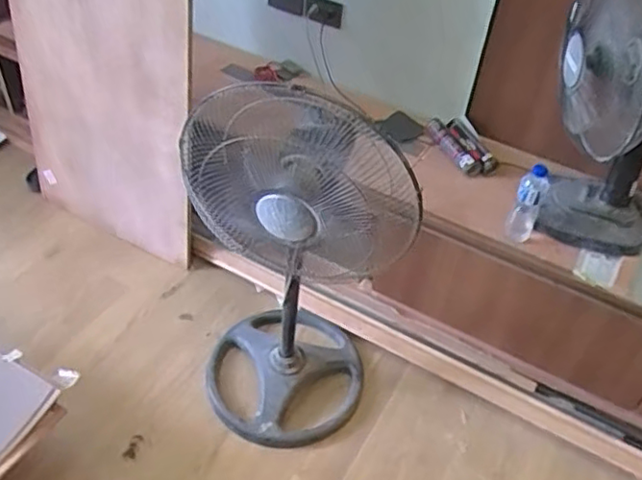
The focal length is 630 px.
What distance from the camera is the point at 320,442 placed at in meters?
1.521

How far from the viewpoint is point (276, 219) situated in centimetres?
104.4

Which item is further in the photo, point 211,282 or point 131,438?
point 211,282

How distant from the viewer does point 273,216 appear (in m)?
1.040

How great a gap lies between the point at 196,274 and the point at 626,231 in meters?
1.181

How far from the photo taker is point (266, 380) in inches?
62.59

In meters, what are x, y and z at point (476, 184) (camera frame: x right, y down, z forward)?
(0.400, -0.142, 1.634)

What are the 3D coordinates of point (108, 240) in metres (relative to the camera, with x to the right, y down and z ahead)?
(-0.666, 0.002, 1.983)

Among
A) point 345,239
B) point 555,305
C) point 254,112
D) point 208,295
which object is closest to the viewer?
point 254,112

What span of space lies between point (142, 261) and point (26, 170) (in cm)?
66.4

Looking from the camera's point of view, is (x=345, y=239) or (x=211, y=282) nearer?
(x=345, y=239)

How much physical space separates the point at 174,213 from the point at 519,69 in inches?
42.59

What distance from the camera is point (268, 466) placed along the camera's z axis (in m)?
1.475

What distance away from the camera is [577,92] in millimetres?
1322

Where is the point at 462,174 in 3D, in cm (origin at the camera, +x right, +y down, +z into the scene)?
(37.2, -17.3, 166.4)

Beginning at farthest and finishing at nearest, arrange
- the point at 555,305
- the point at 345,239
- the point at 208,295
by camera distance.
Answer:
the point at 208,295 > the point at 555,305 > the point at 345,239

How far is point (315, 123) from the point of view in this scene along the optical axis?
1115 mm

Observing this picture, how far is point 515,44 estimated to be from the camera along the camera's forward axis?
1677 mm

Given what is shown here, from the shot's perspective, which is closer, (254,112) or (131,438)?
(254,112)

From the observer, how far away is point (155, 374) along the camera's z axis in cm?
165.1

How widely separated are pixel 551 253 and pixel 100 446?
3.830ft

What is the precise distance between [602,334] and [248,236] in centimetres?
85.9

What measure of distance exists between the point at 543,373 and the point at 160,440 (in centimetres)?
96.4
